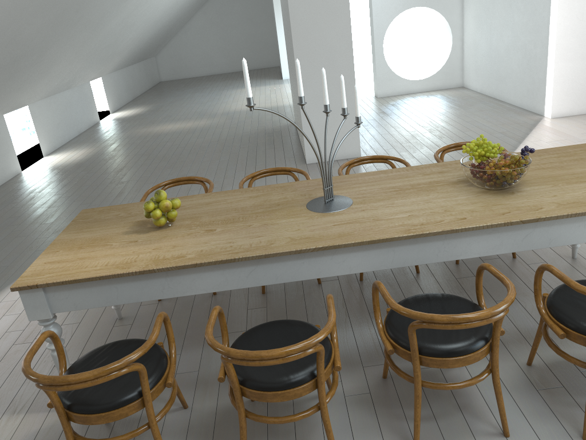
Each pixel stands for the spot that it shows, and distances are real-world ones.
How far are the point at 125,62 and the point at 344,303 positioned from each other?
1217 centimetres

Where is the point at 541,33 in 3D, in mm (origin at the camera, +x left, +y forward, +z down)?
(-3465, 7086, -2389)

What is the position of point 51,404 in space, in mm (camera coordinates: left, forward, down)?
(1009, 2122, 836)

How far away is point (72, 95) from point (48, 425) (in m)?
9.08

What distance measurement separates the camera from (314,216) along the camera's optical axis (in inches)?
107

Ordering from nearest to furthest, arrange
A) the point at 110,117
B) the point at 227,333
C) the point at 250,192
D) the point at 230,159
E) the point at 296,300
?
the point at 227,333 → the point at 250,192 → the point at 296,300 → the point at 230,159 → the point at 110,117

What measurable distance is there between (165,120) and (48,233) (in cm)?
588

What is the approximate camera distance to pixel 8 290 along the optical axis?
413 cm

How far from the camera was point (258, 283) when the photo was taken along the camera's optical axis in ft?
8.10

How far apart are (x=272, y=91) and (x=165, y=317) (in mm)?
11157

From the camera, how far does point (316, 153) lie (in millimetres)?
2716

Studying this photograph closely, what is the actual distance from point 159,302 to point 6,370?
1016mm

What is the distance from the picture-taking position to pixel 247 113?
1034 cm

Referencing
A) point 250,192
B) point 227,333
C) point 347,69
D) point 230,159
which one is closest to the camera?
point 227,333

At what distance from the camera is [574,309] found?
2.20 m

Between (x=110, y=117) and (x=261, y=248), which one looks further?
(x=110, y=117)

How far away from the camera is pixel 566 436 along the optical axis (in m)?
2.18

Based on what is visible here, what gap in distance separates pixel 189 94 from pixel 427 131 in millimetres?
8692

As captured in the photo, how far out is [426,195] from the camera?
2.82 meters

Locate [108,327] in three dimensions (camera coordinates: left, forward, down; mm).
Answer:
(1249, 3433, 829)

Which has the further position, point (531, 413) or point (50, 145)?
point (50, 145)

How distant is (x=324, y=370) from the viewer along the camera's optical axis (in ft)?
6.85

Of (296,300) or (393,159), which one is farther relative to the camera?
(393,159)
